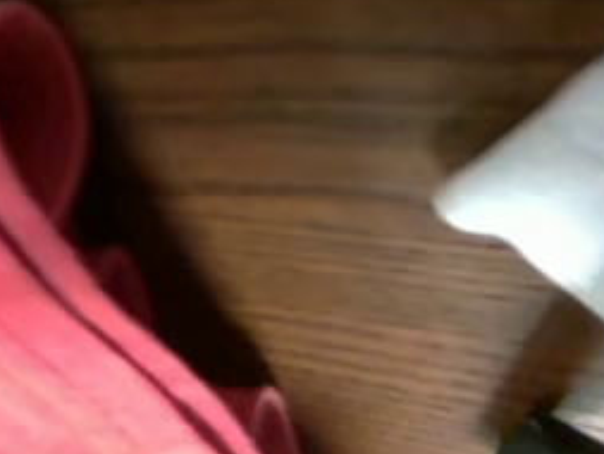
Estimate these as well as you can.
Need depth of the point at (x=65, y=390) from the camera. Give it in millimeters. around 98 millimeters
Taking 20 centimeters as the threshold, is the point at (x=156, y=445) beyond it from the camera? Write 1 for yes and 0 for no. 0
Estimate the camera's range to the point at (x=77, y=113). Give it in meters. around 0.087 meters
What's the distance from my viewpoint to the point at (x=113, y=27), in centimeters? around 8.3 centimeters
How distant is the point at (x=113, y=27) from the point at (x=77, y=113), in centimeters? around 1.1 centimeters
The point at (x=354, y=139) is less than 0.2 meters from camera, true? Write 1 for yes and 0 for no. 1
